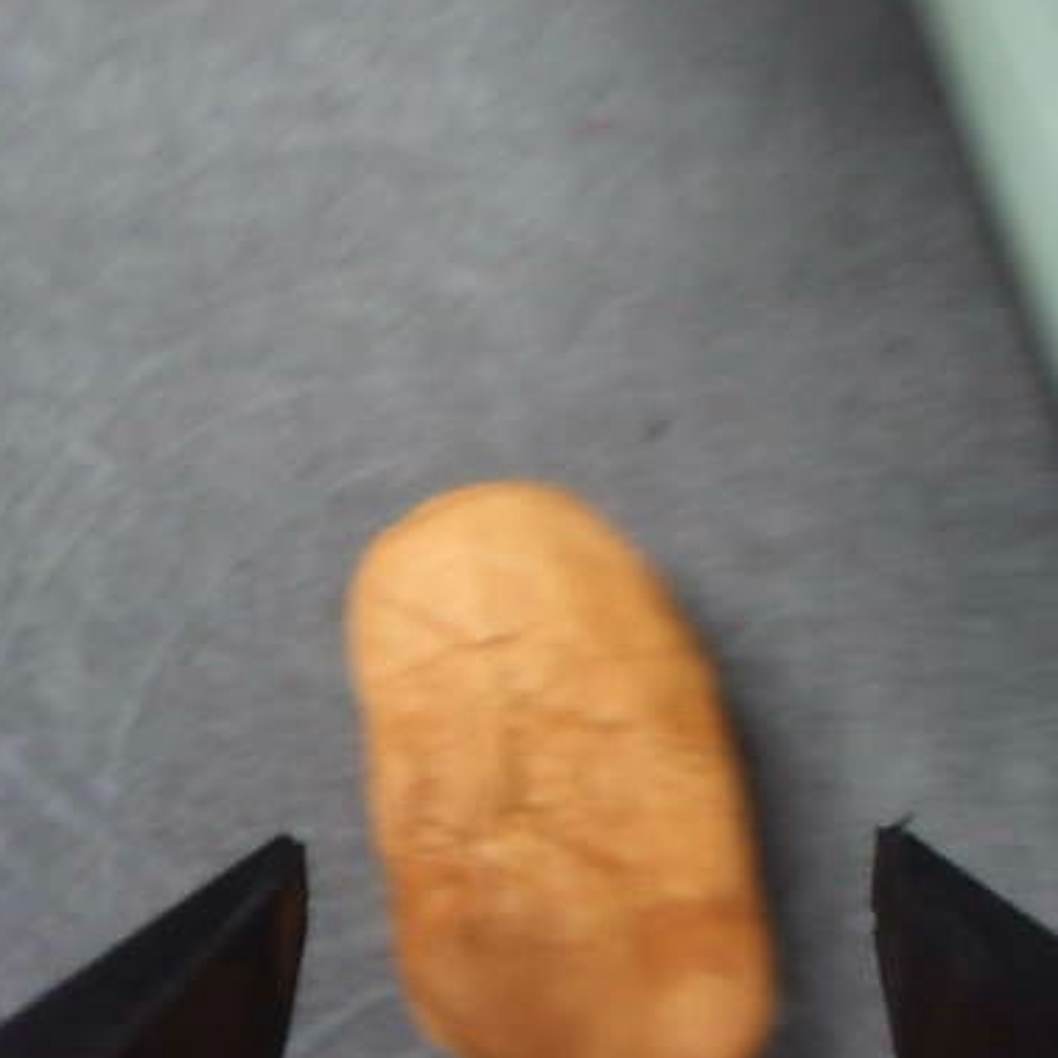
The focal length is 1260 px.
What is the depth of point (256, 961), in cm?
10.5
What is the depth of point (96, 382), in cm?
22.9
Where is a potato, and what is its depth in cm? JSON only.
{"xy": [561, 829], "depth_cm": 16.6}
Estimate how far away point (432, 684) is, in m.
0.176
